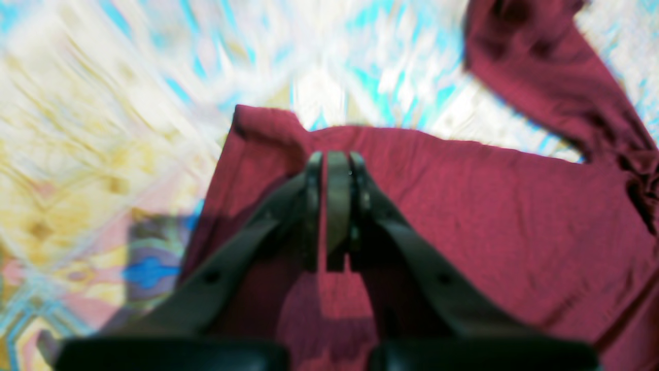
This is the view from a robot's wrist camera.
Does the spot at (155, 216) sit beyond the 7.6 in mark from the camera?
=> Nope.
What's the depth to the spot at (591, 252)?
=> 9.3 in.
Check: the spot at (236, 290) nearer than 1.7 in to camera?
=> Nope.
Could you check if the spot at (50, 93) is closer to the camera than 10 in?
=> Yep.
